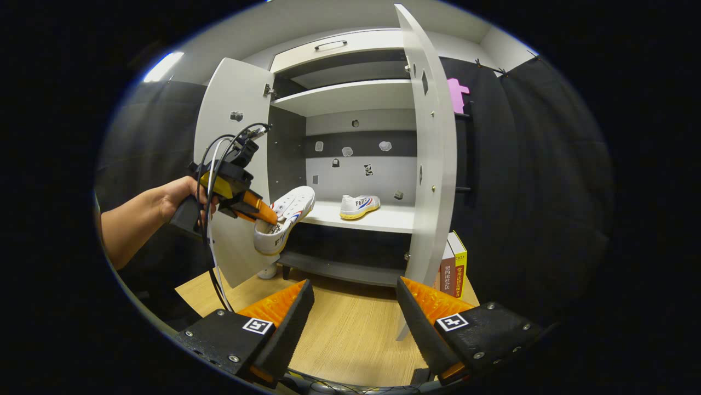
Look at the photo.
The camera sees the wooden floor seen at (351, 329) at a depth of 17 inches.
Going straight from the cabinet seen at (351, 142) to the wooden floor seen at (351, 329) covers 32 inches.
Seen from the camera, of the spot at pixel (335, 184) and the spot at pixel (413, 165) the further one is the spot at pixel (335, 184).
